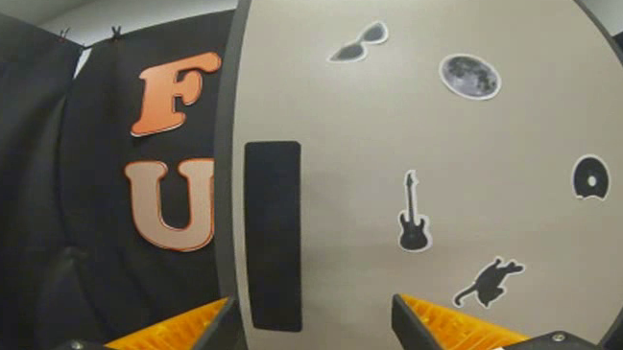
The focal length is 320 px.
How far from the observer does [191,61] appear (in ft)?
2.51

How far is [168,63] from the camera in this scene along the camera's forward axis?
2.437 feet

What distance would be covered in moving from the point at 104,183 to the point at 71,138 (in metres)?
0.18

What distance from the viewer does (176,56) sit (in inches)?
29.68

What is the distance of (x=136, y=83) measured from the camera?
720 mm

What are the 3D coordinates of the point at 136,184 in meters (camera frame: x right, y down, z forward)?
(-0.459, 0.025, 0.709)

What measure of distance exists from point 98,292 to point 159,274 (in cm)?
20.9

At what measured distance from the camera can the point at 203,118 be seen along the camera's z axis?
78.5cm

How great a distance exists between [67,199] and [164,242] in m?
0.31

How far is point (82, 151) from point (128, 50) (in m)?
0.35

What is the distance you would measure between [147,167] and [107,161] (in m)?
0.12

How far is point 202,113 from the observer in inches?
30.84

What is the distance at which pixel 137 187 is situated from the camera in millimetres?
709

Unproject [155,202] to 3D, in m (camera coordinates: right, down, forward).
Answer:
(-0.412, 0.080, 0.726)

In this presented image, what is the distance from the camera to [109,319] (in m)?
0.58

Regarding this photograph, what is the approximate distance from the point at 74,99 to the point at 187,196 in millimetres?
475

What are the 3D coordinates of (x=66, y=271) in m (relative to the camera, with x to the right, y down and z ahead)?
(-0.652, 0.284, 0.578)

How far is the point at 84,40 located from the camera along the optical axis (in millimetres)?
808
